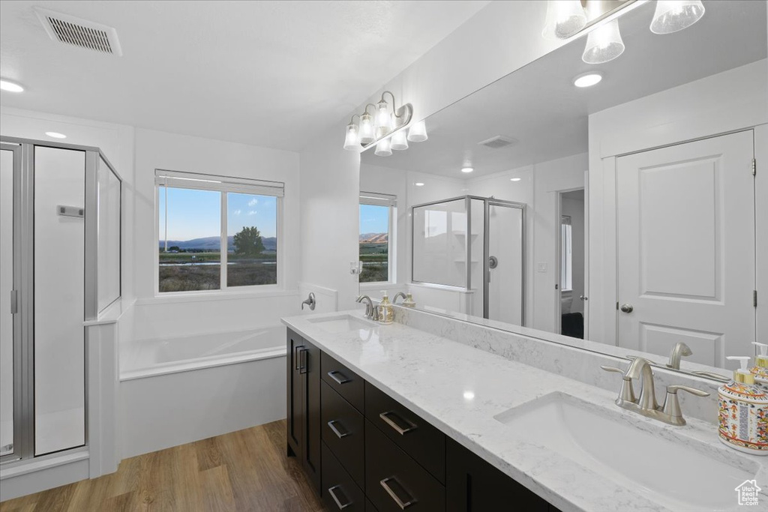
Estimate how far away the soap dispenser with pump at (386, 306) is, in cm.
216.4
